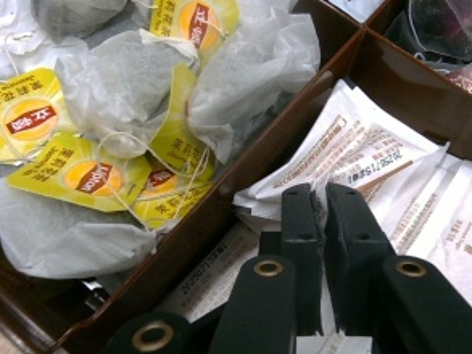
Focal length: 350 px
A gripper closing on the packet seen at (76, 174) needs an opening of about 1.2 inches.
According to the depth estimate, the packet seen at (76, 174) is 4.1 inches from the camera.
